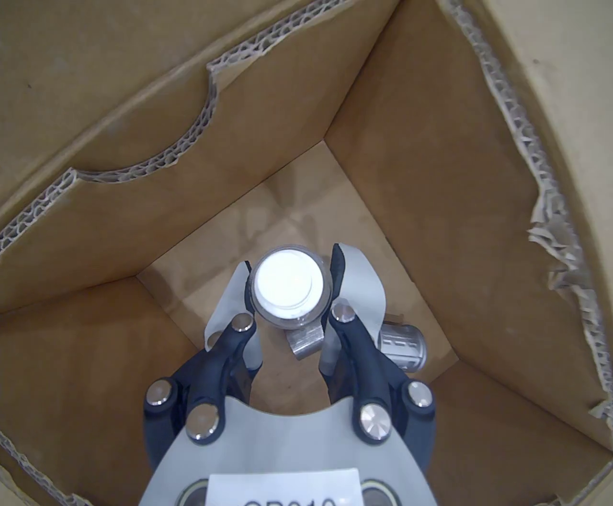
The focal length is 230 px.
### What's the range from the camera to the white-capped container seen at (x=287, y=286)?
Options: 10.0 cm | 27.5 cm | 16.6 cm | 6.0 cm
10.0 cm

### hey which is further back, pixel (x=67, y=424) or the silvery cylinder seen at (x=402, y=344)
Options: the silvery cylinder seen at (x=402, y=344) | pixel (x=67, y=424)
the silvery cylinder seen at (x=402, y=344)

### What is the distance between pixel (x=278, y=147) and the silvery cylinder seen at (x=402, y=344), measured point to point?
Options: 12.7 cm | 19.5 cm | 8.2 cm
19.5 cm

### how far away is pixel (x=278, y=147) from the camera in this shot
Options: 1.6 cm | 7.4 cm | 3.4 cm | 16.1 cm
16.1 cm

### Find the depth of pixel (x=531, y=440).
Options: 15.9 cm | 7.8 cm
15.9 cm

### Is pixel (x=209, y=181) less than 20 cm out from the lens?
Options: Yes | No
Yes

